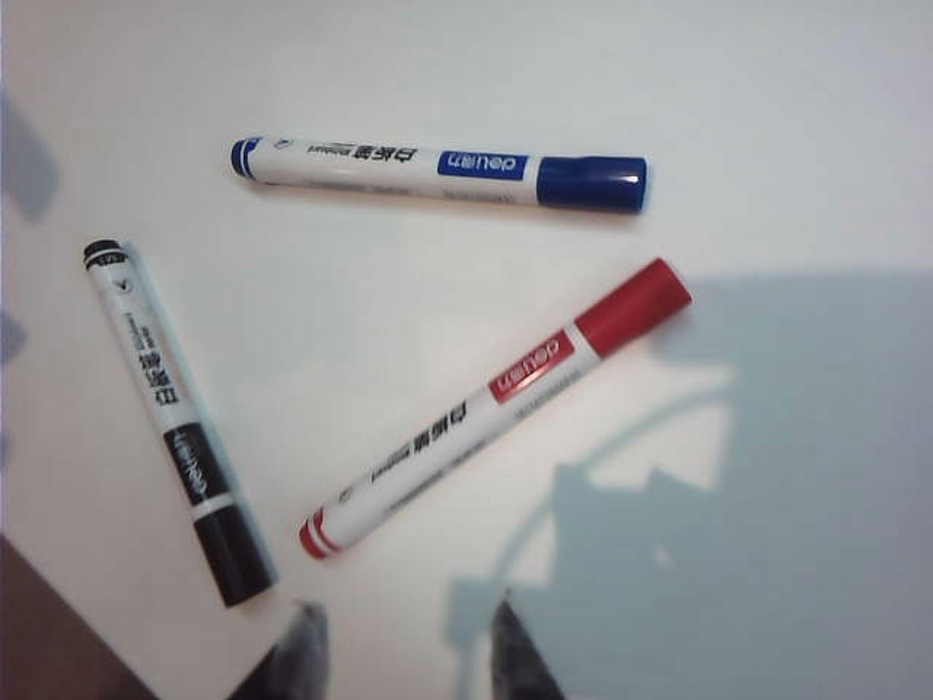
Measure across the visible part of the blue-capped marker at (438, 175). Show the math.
True size ≈ 1.5 cm
Endpoints: (437, 197), (440, 151)
Size in the image = √((440 − 437)² + (197 − 151)²) = 46 px
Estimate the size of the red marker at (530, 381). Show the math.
True size ≈ 14.3 cm
Endpoints: (303, 545), (675, 279)
Size in the image = √((675 − 303)² + (545 − 279)²) = 457 px
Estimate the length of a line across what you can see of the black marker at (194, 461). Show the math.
True size ≈ 14.4 cm
Endpoints: (103, 240), (250, 596)
Size in the image = √((250 − 103)² + (596 − 240)²) = 385 px
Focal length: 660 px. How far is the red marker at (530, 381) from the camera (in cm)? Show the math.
Depth = focal length × true size / size in the image = 660 × 14.3 / 457 = 20.7 cm
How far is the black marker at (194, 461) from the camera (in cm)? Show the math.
Depth = focal length × true size / size in the image = 660 × 14.4 / 385 = 24.7 cm
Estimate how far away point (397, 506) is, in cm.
21.5
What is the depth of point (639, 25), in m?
0.210
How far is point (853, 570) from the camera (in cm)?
18.1
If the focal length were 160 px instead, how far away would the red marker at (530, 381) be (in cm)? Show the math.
Depth = focal length × true size / size in the image = 160 × 14.3 / 457 = 5.0 cm
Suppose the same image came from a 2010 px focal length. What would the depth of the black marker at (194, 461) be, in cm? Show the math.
Depth = focal length × true size / size in the image = 2010 × 14.4 / 385 = 75.2 cm
